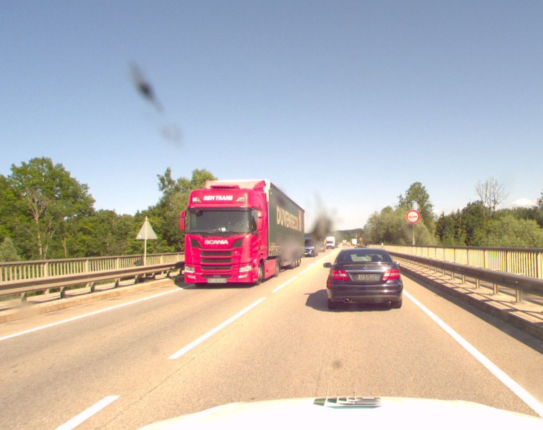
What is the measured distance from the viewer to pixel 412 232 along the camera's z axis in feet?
244

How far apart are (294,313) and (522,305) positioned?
4657 millimetres

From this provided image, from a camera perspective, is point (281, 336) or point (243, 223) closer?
point (281, 336)

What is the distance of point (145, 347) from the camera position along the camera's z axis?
6.49m

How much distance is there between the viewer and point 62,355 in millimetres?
6302

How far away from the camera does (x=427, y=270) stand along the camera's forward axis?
17.3 meters

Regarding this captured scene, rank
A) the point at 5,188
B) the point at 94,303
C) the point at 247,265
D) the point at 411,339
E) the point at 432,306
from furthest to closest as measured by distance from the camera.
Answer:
the point at 5,188 > the point at 247,265 > the point at 94,303 > the point at 432,306 > the point at 411,339

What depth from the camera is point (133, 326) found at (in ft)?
27.2

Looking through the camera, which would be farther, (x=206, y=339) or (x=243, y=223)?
(x=243, y=223)

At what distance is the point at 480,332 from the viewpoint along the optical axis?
20.1 ft

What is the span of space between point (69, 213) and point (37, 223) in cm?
1657

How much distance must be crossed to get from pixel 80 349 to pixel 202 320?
8.18 feet

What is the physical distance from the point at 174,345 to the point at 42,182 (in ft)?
246

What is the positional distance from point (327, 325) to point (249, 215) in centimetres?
982

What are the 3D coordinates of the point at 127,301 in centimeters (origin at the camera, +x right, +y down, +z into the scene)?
(-391, 241, 1228)

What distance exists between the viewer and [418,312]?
811cm

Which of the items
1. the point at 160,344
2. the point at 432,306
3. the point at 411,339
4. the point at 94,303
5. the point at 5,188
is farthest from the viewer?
the point at 5,188

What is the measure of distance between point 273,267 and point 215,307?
7617 millimetres

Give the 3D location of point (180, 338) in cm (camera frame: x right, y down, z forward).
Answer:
(-142, 199, 696)

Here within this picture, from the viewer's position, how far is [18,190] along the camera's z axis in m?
72.9

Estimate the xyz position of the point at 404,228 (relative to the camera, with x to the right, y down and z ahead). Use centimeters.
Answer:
(2556, 252, 7555)

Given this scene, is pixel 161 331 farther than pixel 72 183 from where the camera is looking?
No

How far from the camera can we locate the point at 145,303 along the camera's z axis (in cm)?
1169
